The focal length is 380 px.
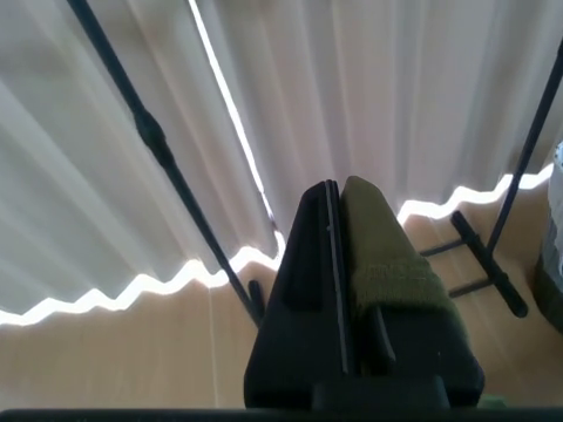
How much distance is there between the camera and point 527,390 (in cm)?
94.4

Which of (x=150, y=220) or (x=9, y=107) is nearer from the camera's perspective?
(x=9, y=107)

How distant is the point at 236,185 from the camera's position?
108.1 cm

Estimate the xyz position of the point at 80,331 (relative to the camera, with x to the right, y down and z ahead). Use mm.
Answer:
(-682, 409, 1347)

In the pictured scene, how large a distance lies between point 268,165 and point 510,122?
2.334 feet

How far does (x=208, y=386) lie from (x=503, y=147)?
115.5 cm

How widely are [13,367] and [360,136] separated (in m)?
1.342

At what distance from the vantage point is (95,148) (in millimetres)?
930

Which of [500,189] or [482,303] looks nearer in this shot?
[482,303]

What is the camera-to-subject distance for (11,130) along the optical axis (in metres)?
0.882

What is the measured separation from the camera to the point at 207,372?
3.831 feet

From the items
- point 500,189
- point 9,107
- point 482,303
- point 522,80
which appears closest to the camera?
point 9,107

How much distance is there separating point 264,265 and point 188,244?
270mm

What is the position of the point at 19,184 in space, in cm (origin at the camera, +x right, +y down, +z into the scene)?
(-64.9, -6.6, 99.2)

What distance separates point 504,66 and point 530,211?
0.577m

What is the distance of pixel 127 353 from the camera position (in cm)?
125.9

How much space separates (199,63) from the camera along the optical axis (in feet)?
2.582

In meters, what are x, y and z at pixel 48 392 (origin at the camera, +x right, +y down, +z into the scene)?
(-0.724, 0.566, 1.240)

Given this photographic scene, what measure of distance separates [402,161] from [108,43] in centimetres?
85.7

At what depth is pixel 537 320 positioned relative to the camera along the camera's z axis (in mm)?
1035

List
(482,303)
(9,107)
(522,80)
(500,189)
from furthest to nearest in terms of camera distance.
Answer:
(500,189)
(482,303)
(522,80)
(9,107)

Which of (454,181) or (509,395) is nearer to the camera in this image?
(509,395)

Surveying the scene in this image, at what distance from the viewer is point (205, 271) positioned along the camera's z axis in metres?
1.350
